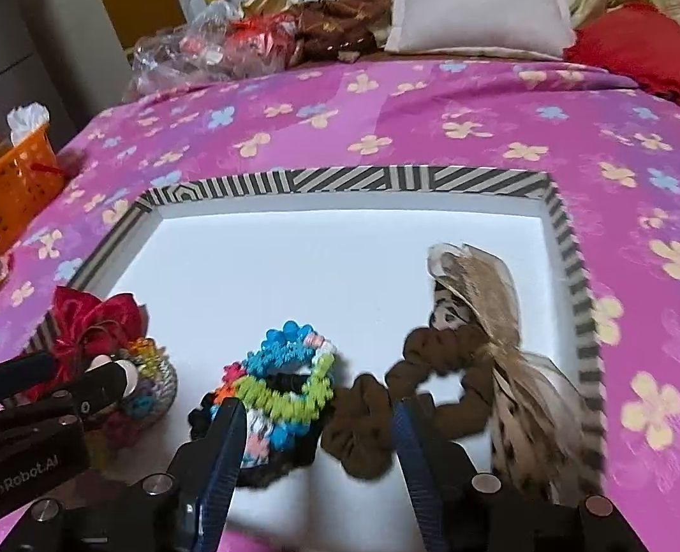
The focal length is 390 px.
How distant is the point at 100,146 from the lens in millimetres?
595

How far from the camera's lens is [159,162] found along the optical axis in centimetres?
46.8

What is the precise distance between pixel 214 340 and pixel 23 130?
1.748 feet

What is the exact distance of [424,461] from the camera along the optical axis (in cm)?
8.5

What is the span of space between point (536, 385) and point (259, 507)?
127mm

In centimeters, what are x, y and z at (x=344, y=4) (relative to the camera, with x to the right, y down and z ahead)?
(2.0, -60.3, 71.9)

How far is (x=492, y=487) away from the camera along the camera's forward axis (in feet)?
0.236

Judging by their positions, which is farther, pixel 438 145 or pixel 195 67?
pixel 195 67

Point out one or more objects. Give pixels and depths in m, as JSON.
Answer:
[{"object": "leopard bow", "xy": [520, 425], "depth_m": 0.126}, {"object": "red bow", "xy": [94, 319], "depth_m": 0.229}, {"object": "scrunchie", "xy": [362, 431], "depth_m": 0.148}]

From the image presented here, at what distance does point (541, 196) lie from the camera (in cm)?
23.3

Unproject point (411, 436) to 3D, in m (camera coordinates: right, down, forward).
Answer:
(0.020, 0.043, 0.099)

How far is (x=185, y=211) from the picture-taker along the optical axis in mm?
327

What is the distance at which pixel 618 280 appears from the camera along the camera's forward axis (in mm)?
199

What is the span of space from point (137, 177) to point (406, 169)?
36.9 cm

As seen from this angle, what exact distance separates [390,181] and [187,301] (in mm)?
160

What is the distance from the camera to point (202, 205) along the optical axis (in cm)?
31.8

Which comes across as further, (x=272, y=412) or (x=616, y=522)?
(x=272, y=412)

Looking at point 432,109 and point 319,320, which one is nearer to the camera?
point 319,320
